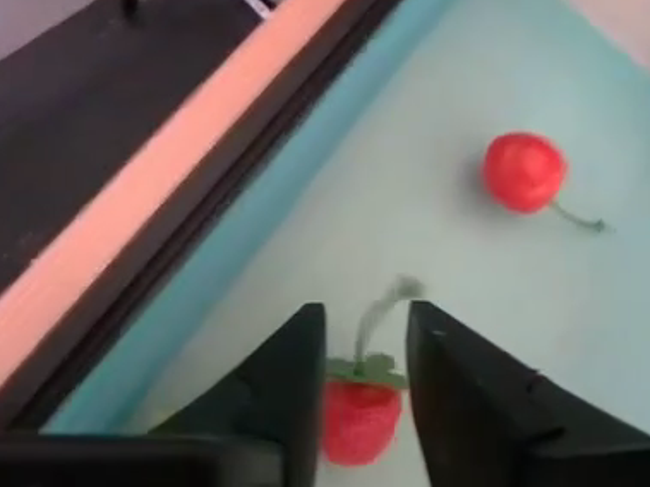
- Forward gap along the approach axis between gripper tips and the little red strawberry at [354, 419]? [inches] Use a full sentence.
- Along the tool axis, the little red strawberry at [354, 419] sits beyond the tool tip by 0.8 in.
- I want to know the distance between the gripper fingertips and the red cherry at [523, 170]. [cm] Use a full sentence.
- The straight-line distance between the gripper tips and the red cherry at [523, 170] is 8.8 cm.
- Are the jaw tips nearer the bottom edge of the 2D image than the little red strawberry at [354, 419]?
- No.
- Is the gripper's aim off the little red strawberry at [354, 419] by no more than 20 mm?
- no
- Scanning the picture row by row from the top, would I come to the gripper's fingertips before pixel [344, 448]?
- Yes.
